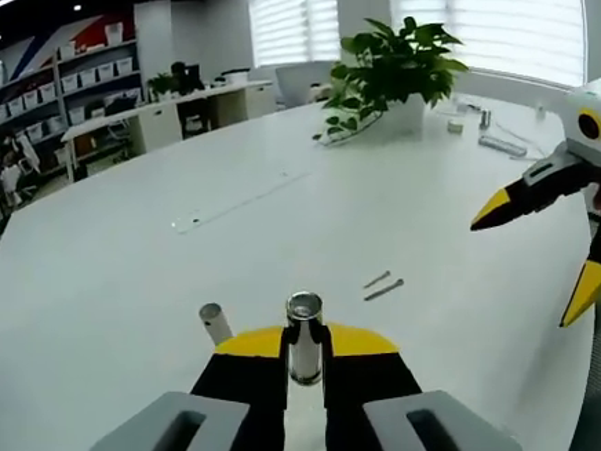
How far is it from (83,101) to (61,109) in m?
0.42

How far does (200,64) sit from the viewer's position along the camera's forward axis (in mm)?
4715

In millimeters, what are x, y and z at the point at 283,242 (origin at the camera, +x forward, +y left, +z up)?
(413, 24, -23)

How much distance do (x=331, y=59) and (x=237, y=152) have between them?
2.66m

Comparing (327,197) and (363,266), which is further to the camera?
(327,197)

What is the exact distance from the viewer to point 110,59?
345.8 cm

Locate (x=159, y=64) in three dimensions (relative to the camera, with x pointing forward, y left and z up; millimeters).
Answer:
(4081, 2474, 2743)

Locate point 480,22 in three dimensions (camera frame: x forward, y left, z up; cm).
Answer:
(151.9, -139.9, 151.0)

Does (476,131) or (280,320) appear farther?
(476,131)

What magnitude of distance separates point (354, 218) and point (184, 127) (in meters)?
3.65

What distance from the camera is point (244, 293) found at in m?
0.33

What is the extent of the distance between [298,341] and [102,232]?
51.8 centimetres

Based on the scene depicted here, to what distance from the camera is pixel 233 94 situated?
3.03 meters

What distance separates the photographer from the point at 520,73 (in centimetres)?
148.7

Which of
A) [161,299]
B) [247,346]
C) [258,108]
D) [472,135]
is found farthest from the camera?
[258,108]

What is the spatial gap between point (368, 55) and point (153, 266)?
814 mm

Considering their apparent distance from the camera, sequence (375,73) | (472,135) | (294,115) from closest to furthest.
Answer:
1. (375,73)
2. (472,135)
3. (294,115)

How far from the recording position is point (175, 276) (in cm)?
36.1

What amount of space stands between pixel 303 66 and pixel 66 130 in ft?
13.66

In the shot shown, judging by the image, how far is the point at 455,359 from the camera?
225 millimetres

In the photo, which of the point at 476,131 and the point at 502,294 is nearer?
the point at 502,294

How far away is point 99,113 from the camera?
12.088 ft

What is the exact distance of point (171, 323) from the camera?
0.29 metres
